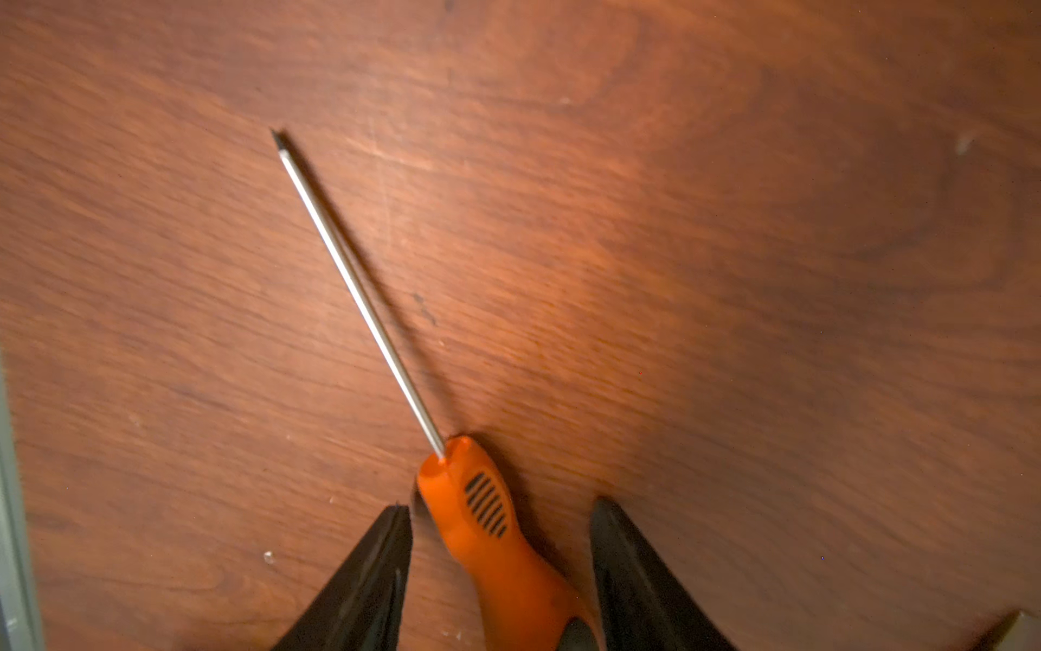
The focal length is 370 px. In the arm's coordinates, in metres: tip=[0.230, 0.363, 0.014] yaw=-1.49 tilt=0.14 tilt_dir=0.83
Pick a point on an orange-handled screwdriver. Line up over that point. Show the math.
Orange-handled screwdriver: pixel (489, 540)
Going straight down, the gripper lands at: (510, 530)
Gap right in the picture ≈ -0.004 m
Gap up in the picture ≈ 0.010 m (as if seen from straight overhead; perspective puts the point's pixel below the landing spot)
Picture right, in the arm's axes = (cos(yaw), sin(yaw)) = (cos(-1.49), sin(-1.49)) = (0.081, -0.997)
Picture up, in the arm's axes = (-sin(yaw), cos(yaw)) = (0.997, 0.081)
Move = gap right · picture right + gap up · picture up = -0.004 · (0.081, -0.997) + 0.010 · (0.997, 0.081) = (0.010, 0.005) m
Target = tip + move = (0.230, 0.363) + (0.010, 0.005) = (0.240, 0.368) m
Distance to move = √(0.010² + 0.005²) = 0.011 m
Already lined up (within 0.02 m)? 0.011 < 0.02, so yes
